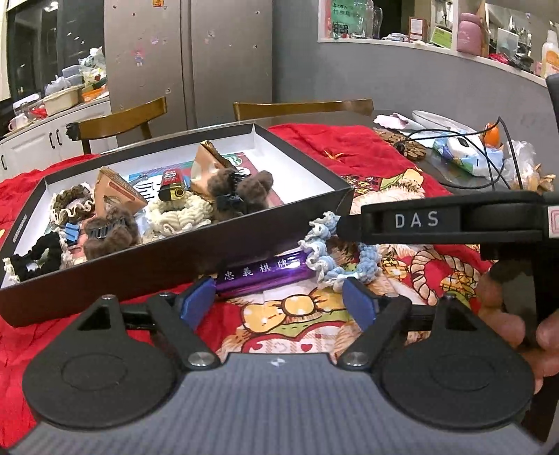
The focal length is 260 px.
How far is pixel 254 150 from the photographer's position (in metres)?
0.361

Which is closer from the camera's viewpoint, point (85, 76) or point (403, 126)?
point (403, 126)

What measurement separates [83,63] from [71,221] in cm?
186.3

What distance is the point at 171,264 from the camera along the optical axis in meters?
0.163

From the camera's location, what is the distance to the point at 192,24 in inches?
39.95

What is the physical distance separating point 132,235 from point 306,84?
133.8 cm

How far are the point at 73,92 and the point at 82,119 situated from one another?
0.878 ft

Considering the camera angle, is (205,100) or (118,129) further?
(205,100)

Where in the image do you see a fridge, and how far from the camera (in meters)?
[188, 52], 1.098 meters

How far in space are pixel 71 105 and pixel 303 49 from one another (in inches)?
60.37

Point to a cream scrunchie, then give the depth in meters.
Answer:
(182, 217), 0.199 meters

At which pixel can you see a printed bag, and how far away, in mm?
[468, 154], 394 mm

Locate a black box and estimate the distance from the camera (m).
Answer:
(244, 238), 0.180 m

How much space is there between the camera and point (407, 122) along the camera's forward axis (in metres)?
0.580

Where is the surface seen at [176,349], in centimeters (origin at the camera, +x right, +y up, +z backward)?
(-2.9, -3.6, -6.3)

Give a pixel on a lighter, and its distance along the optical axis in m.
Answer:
[171,187], 0.225 m

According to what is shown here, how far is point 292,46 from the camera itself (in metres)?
1.238

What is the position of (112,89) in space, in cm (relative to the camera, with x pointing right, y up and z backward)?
(-83.6, 65.0, -99.8)

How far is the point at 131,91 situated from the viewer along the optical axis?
1.059m

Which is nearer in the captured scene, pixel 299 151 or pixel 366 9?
pixel 299 151

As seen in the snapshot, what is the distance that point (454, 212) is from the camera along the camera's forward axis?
93mm

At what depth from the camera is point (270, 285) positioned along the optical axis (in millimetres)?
178

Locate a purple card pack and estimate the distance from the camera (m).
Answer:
(262, 278), 0.178 m
